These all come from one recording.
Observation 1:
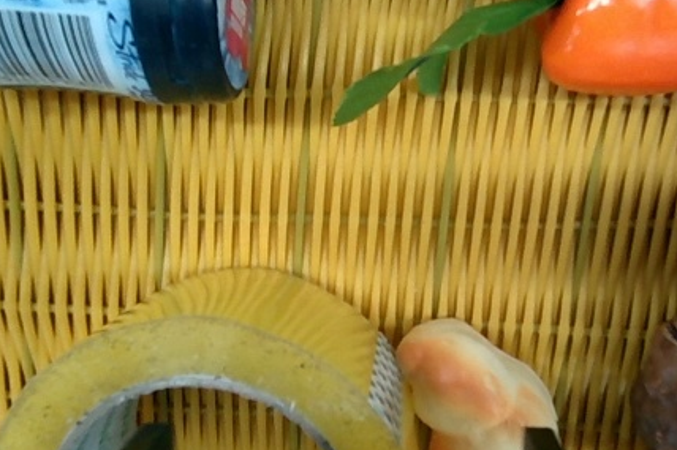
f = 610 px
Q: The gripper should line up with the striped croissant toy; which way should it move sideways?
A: right
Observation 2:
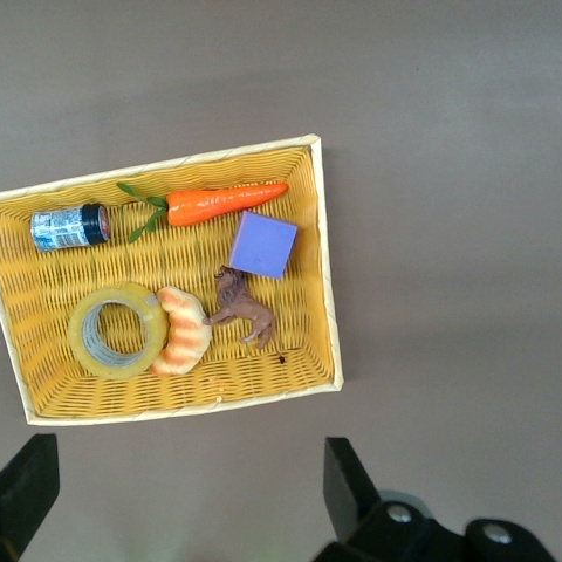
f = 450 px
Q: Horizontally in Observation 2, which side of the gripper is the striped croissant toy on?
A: left
